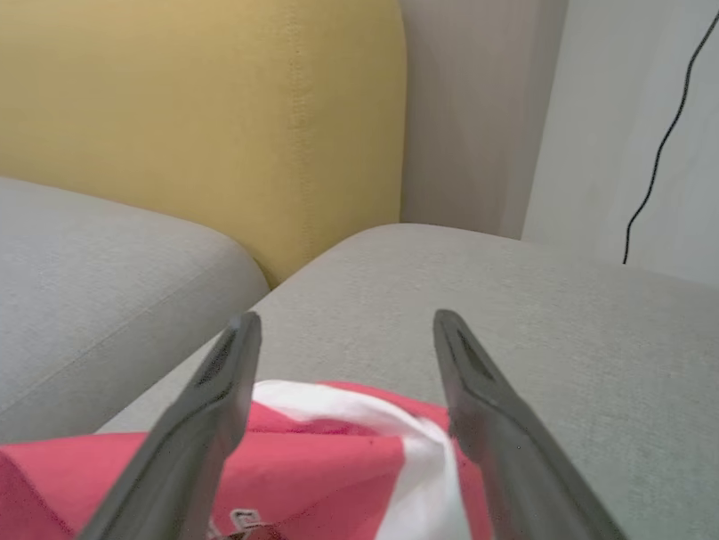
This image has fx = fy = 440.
Which is more close to camera, the point at (667, 160) or the point at (165, 91)?
A) the point at (667, 160)
B) the point at (165, 91)
-> B) the point at (165, 91)
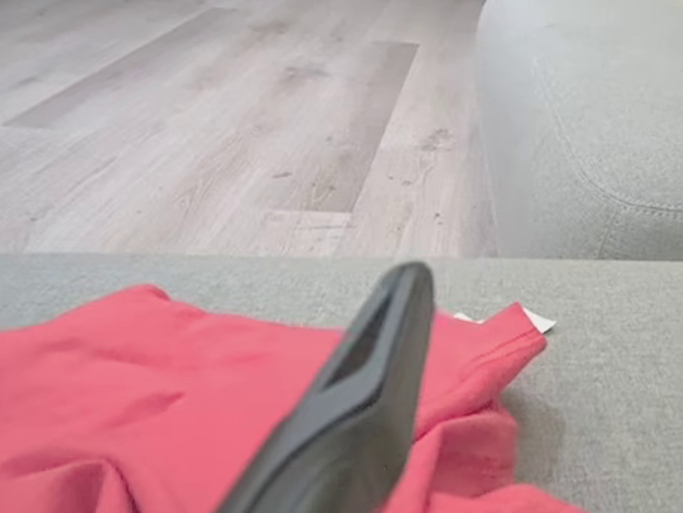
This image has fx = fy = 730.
Which is more close to camera, the point at (72, 78) or the point at (292, 15)?
A) the point at (72, 78)
B) the point at (292, 15)
-> A) the point at (72, 78)
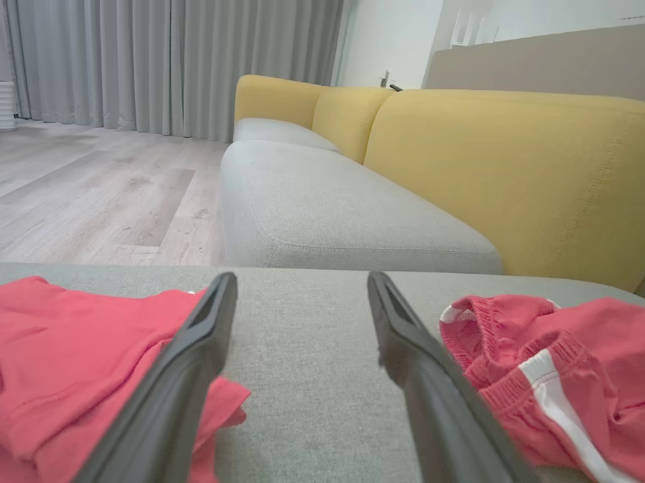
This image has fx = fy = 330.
Which is more close to camera, the point at (269, 225) or the point at (111, 164)?
A) the point at (269, 225)
B) the point at (111, 164)
-> A) the point at (269, 225)
